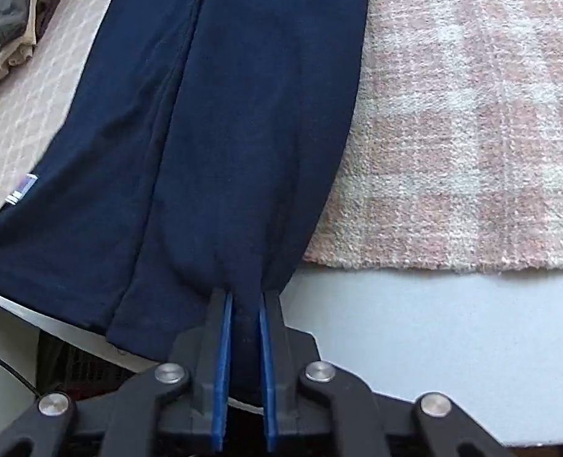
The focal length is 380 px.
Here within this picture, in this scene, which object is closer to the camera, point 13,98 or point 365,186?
point 365,186

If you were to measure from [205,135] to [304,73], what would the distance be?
50 millimetres

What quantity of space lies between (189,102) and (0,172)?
1.109 ft

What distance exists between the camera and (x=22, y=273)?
17.1cm

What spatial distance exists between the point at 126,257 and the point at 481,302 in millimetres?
157

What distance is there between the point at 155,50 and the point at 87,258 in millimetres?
126

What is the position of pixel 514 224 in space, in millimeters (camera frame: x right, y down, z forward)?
(84, 0, 117)

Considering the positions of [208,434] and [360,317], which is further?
[360,317]

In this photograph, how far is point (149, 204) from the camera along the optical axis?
0.173m

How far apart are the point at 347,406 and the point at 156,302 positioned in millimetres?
109

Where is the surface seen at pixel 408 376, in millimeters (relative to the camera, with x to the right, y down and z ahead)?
(46, 52, 122)

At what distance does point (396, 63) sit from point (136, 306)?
15.8 centimetres

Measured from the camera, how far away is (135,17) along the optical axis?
8.70 inches

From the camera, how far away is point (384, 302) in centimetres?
13.4

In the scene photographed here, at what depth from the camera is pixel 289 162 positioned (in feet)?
0.450

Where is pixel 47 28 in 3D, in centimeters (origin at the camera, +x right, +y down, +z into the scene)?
(-33.4, -28.6, 41.2)

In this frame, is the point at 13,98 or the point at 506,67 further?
the point at 13,98

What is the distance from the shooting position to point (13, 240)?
17.5 cm

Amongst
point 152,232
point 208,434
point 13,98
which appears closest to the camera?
point 208,434

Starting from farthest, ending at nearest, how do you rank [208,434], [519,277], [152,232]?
[152,232]
[519,277]
[208,434]

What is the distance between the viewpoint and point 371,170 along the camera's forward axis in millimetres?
148

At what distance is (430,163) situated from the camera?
0.137 metres

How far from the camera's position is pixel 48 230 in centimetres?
18.0
